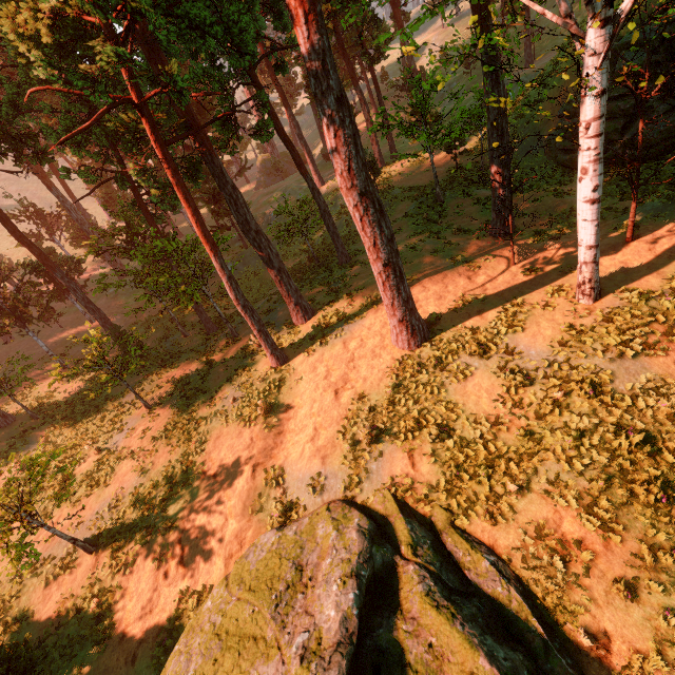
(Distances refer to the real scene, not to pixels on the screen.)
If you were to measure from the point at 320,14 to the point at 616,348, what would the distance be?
12.2 meters

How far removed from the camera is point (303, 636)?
251 inches

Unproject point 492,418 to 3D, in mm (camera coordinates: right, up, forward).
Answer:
(4807, -2510, 10500)

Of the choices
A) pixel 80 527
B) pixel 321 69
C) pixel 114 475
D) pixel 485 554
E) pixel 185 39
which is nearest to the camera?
pixel 485 554

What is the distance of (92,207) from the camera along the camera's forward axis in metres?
76.1

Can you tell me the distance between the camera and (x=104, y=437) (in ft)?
61.5

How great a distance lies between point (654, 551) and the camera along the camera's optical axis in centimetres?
691

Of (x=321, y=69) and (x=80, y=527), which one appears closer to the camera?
(x=321, y=69)

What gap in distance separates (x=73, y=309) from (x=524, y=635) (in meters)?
46.6

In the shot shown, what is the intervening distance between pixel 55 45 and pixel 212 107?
107ft

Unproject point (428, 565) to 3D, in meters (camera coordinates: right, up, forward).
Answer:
(2.01, -5.03, 7.43)

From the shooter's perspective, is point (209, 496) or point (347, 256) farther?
point (347, 256)

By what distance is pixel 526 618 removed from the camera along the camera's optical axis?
641 cm

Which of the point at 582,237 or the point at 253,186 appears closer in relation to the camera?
the point at 582,237

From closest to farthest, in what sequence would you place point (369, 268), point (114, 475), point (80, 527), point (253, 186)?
1. point (80, 527)
2. point (114, 475)
3. point (369, 268)
4. point (253, 186)

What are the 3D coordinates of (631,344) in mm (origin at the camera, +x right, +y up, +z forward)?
(8669, -202, 9961)

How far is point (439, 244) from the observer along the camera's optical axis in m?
19.3

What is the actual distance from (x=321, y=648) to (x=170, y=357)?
73.1ft

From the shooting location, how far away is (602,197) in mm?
17844

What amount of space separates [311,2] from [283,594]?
1396cm

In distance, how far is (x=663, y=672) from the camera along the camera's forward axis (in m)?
5.56

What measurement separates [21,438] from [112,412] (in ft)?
21.1

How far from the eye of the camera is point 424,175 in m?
29.7
